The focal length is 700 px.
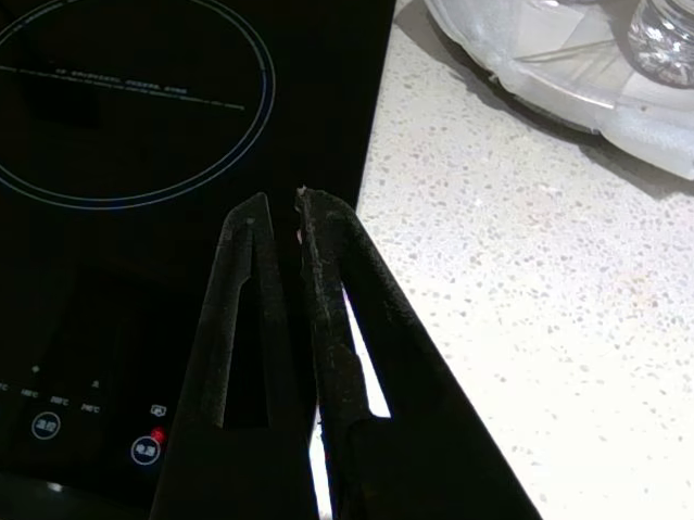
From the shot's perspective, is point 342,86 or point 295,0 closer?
point 342,86

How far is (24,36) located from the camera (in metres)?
0.425

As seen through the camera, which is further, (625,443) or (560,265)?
(560,265)

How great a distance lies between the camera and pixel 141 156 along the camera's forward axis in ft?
1.254

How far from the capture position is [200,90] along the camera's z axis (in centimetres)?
41.3

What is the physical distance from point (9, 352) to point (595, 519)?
10.67 inches

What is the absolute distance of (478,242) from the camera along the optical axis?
0.384m

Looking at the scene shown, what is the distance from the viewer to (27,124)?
38.7 centimetres

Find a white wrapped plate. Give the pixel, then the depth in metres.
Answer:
(628,101), 0.400 metres

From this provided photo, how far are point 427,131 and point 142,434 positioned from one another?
236mm

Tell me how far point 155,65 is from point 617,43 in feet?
0.898

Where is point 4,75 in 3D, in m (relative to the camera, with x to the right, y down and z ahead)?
(-0.212, -0.115, 0.405)

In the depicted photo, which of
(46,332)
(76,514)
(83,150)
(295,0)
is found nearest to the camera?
(76,514)

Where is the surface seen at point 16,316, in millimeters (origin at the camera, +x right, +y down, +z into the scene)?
(-162, 28, 324)

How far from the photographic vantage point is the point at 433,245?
37.9 centimetres

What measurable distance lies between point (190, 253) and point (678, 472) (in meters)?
0.244

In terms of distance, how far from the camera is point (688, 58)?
0.403 metres

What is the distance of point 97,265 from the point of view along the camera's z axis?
0.343 metres
